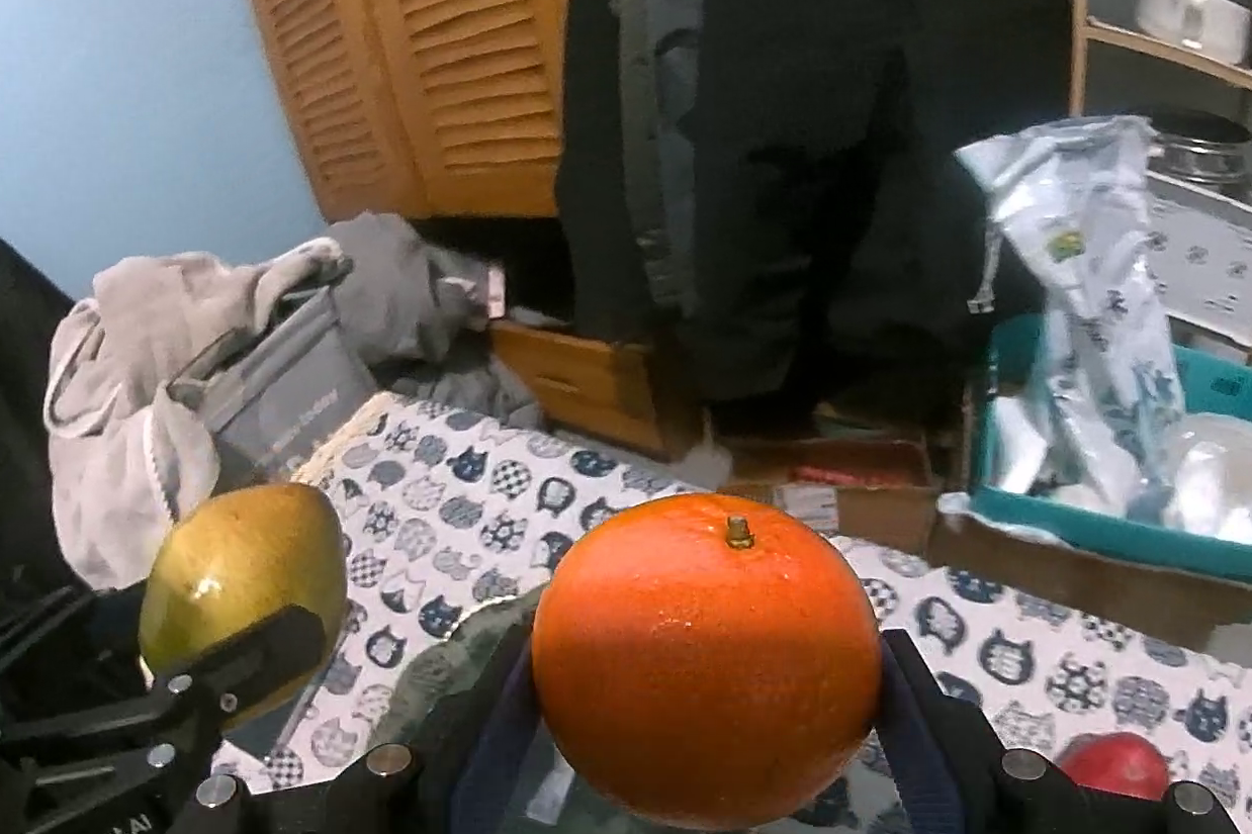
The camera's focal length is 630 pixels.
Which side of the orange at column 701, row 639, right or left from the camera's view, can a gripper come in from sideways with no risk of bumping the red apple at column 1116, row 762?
Left.

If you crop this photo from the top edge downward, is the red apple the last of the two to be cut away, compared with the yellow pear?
Yes.

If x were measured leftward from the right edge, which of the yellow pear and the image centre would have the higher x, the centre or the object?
The object.

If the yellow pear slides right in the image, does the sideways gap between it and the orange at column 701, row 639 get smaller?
Yes.

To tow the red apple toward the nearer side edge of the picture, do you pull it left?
No.

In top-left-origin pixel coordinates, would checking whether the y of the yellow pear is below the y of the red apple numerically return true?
Yes.

